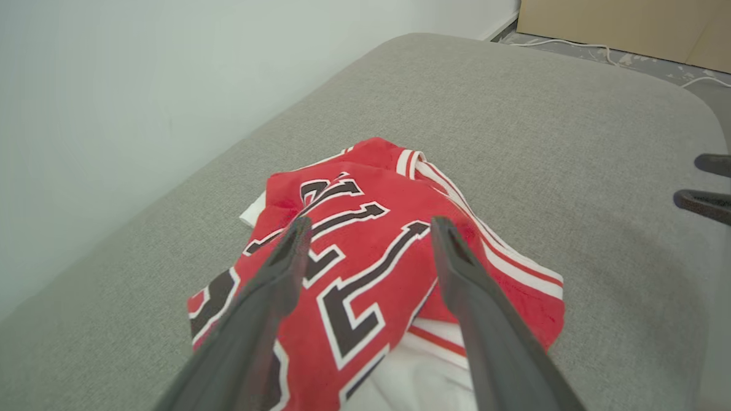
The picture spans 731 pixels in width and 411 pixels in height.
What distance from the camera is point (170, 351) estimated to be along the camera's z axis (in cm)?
20.3

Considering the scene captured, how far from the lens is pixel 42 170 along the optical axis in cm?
34.7

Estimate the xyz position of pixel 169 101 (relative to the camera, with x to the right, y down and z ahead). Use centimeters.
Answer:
(-28.1, -14.9, 42.0)

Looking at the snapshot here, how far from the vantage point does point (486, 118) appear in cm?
31.6

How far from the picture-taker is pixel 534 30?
124.4cm

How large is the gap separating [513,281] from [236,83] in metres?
0.487

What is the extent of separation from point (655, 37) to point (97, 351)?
174.2 centimetres

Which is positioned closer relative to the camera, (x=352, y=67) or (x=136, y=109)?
(x=136, y=109)

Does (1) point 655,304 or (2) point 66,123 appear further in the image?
(2) point 66,123

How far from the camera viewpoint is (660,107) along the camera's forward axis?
319 mm

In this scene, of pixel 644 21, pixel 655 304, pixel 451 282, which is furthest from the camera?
pixel 644 21

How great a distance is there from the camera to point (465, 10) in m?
0.895

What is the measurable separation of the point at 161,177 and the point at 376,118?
0.351 metres

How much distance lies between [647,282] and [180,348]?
1.077ft

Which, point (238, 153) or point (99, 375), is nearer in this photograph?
point (99, 375)

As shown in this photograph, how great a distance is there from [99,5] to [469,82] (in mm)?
447

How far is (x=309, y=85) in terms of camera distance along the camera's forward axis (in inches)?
23.08

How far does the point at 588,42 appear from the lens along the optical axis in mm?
1193

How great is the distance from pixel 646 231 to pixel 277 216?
0.280 metres

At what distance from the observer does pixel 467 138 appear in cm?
29.8

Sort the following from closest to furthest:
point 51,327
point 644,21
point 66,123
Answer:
point 51,327 → point 66,123 → point 644,21

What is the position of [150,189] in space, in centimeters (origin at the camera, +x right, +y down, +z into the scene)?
(-32.8, -2.4, 45.3)

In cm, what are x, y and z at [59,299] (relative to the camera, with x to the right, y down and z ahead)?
(-27.2, 8.4, 25.9)
